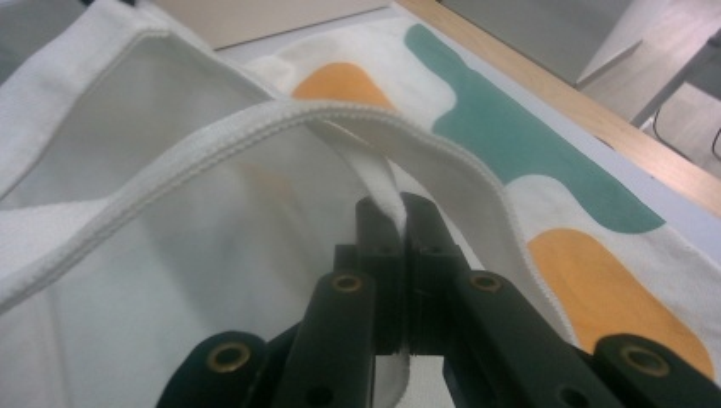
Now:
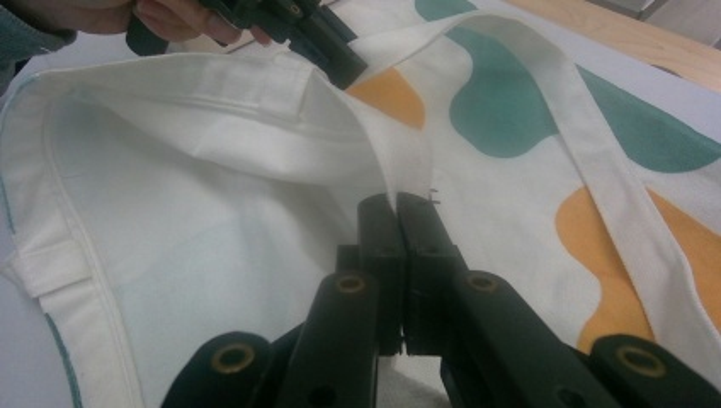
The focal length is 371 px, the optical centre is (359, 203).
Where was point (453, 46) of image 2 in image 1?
[438, 80]
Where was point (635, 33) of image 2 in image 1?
[582, 105]
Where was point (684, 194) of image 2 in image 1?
[628, 253]
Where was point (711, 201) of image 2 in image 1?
[649, 262]
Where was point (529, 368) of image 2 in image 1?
on the gripper
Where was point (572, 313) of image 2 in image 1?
hidden
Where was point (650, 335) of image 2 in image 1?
hidden
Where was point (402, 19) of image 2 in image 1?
[393, 45]
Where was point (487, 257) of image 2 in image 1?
hidden
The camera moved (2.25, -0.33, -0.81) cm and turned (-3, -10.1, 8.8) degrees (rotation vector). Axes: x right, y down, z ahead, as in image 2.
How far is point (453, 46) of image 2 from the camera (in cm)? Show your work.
Match in image 1: (438, 80)
Lens distortion: small
With the camera's turn undone = (438, 80) rotated by (3, 10.1, -8.8) degrees = (489, 34)
Disparity in x = 489 − 453 = 36 px
Pixels from centre = 489 − 359 = 130 px
Depth = (focal length × move right − pixels from centre × move ahead) / disparity = (371 × 2.25 − 130 × (-0.81)) / 36 = (834.75 − (-105.3)) / 36 = 940.05 / 36 = 26.1 cm
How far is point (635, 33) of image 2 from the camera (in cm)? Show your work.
Match in image 1: (582, 105)
Lens distortion: small
With the camera's turn undone = (582, 105) rotated by (3, 10.1, -8.8) degrees = (665, 25)
Disparity in x = 665 − 635 = 30 px
Pixels from centre = 665 − 359 = 306 px
Depth = (focal length × move right − pixels from centre × move ahead) / disparity = (371 × 2.25 − 306 × (-0.81)) / 30 = (834.75 − (-247.86)) / 30 = 1082.61 / 30 = 36.1 cm
